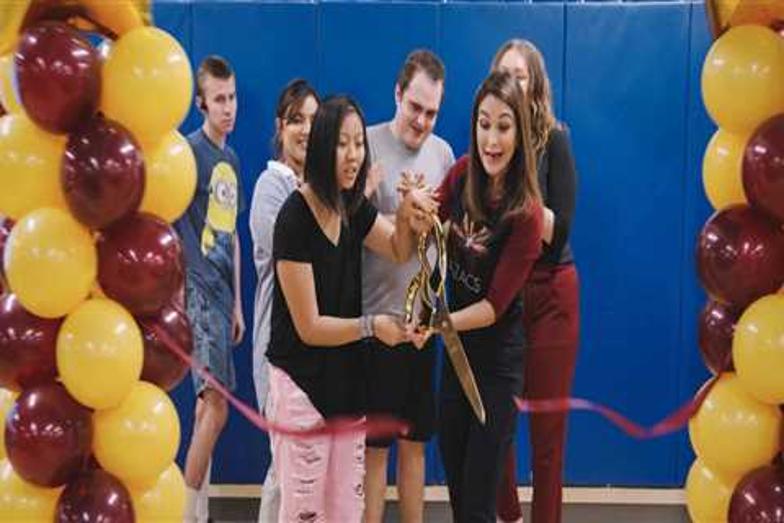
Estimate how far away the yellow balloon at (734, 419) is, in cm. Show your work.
Opposite edges: (701, 405), (772, 457)
Physical span ≈ 19.0 cm
Span in pixels = √((772 - 701)² + (457 - 405)²) = 88 px
Focal length ≈ 990 px
Depth = focal length × physical span / span in pixels = 990 × 19.0 / 88 = 213.8 cm
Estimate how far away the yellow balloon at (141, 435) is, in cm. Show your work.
Opposite edges: (139, 381), (139, 490)
Physical span ≈ 23.1 cm
Span in pixels = 490 - 381 = 109 px
Depth = focal length × physical span / span in pixels = 990 × 23.1 / 109 = 209.8 cm
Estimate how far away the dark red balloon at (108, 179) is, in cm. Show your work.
Opposite edges: (98, 115), (98, 230)
Physical span ≈ 23.4 cm
Span in pixels = 230 - 115 = 115 px
Depth = focal length × physical span / span in pixels = 990 × 23.4 / 115 = 201.4 cm
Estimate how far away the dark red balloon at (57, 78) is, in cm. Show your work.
Opposite edges: (57, 21), (57, 133)
Physical span ≈ 22.4 cm
Span in pixels = 133 - 21 = 112 px
Depth = focal length × physical span / span in pixels = 990 × 22.4 / 112 = 198.0 cm
